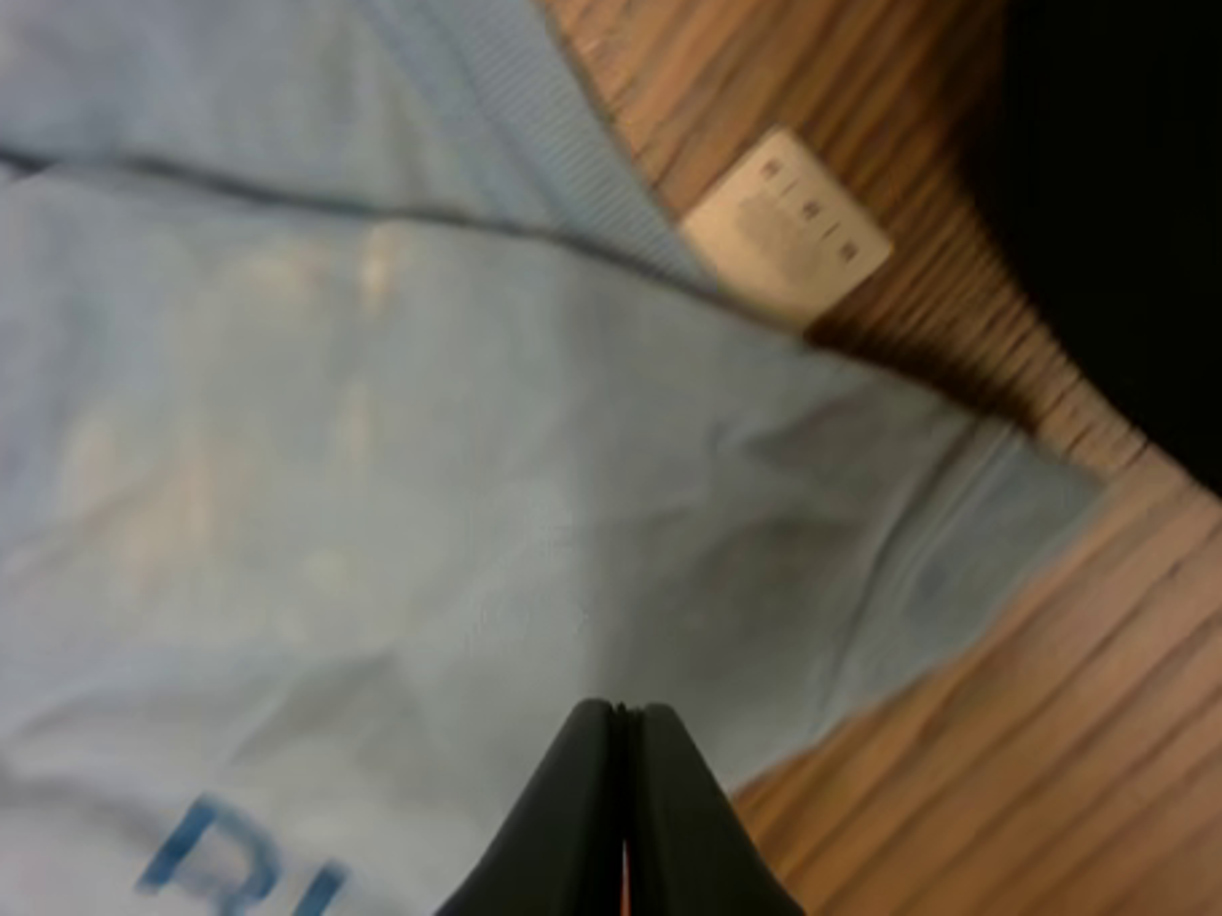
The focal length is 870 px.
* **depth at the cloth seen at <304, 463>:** 0.161 metres
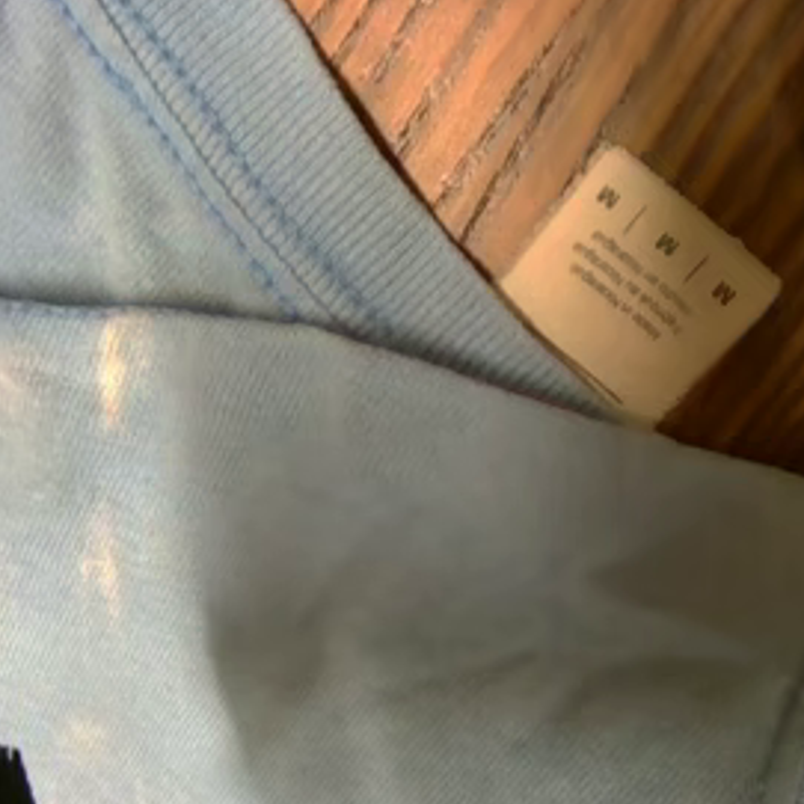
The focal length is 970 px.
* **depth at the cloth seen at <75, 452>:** 0.133 metres
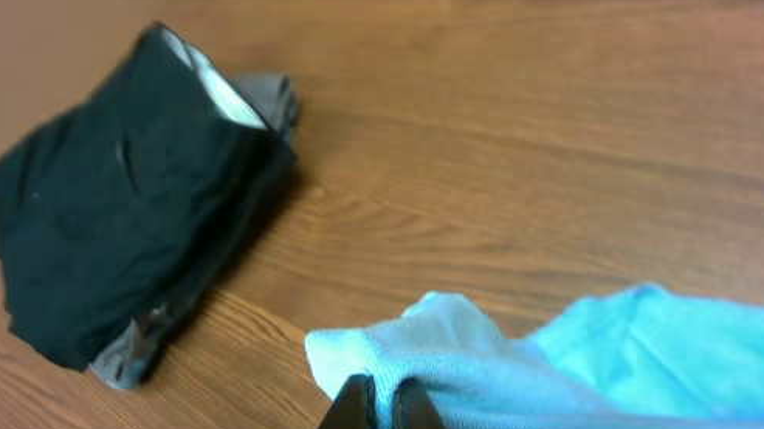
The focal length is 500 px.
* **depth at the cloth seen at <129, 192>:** 0.419 metres
